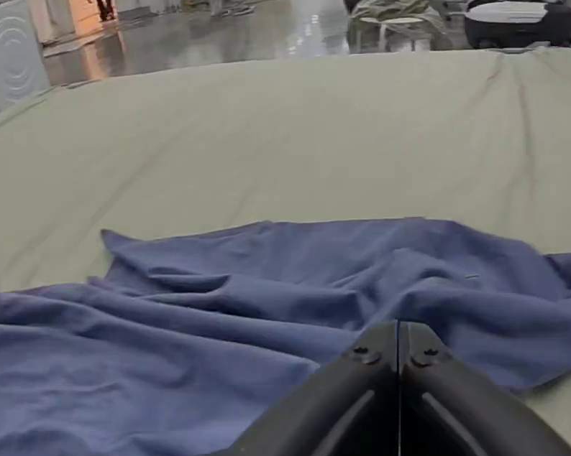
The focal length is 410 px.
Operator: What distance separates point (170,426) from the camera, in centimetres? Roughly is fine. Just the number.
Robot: 26
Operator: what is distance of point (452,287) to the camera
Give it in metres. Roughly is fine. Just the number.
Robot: 0.27
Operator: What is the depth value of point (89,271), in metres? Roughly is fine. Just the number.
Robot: 0.42
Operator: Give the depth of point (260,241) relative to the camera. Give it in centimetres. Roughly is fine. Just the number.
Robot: 40
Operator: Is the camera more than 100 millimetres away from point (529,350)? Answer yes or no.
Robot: Yes.
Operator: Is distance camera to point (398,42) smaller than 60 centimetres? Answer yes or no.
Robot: No.
